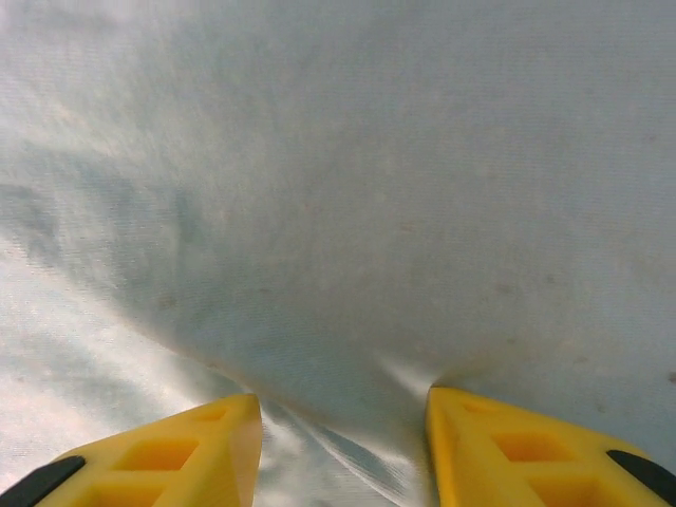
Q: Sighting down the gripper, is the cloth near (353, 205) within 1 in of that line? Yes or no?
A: No
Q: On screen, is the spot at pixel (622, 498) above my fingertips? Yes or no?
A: No
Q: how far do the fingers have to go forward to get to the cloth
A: 0.3 in
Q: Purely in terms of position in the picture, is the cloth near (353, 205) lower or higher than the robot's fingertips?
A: Higher
